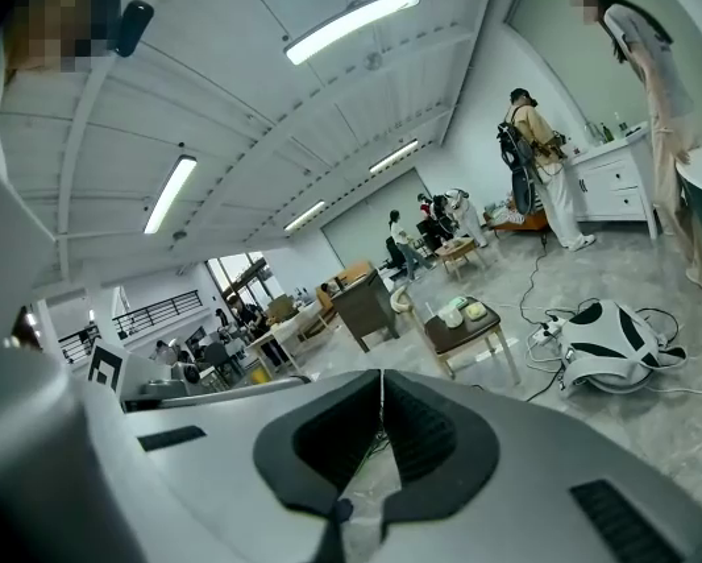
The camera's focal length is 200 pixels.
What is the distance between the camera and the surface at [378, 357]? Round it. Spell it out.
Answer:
One hundred ninety-eight centimetres
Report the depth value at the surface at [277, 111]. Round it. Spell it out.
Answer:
One hundred eighty-one centimetres
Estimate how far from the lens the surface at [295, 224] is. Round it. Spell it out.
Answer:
Four hundred forty-four centimetres
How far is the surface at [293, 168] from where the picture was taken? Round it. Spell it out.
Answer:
Three hundred seven centimetres
